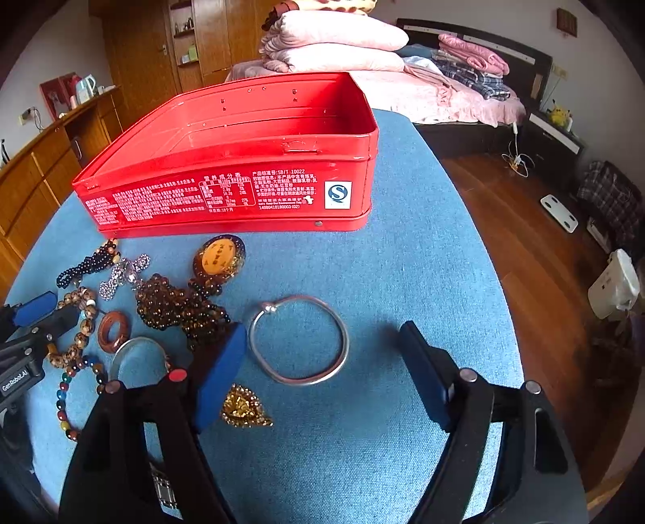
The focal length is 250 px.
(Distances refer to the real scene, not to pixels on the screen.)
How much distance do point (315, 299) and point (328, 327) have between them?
1.7 cm

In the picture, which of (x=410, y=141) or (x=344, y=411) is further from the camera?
(x=410, y=141)

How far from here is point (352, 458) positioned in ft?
0.272

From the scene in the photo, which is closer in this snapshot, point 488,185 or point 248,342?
point 248,342

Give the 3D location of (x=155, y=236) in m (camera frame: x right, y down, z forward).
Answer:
(-0.137, -0.023, 0.167)

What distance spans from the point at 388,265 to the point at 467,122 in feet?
4.819

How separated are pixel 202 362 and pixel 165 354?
0.183 ft

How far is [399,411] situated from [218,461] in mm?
88

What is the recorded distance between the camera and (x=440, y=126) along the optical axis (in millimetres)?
1015

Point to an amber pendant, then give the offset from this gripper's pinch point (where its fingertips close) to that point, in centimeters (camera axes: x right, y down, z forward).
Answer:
[219, 258], offset (-6.4, -4.0, 1.2)

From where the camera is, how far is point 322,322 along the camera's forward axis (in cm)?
12.5

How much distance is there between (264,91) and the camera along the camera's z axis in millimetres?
266

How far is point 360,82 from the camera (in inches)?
30.16

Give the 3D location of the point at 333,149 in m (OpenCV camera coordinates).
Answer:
(0.005, -0.059, 0.117)

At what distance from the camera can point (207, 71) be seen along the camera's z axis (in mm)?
2150

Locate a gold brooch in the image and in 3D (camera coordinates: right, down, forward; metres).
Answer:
[244,411], at (-0.036, 0.067, 0.094)

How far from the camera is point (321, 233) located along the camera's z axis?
16.3 centimetres

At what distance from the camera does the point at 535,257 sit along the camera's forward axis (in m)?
0.808

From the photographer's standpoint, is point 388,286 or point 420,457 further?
point 388,286

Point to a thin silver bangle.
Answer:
(298, 339)
